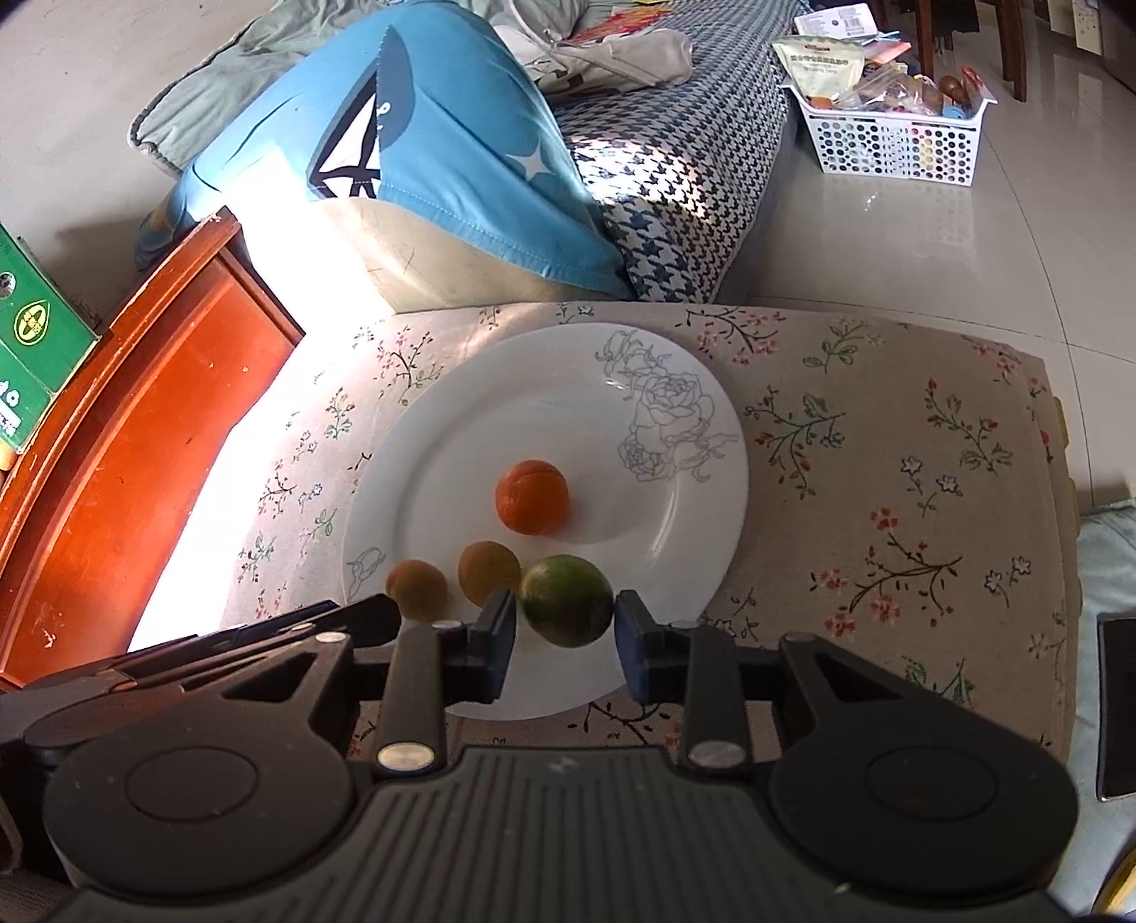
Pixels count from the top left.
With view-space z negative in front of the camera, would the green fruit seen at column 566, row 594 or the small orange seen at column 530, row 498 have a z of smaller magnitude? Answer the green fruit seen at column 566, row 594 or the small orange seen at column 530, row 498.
the green fruit

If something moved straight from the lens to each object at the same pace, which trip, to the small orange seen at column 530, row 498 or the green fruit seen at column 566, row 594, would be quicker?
the green fruit

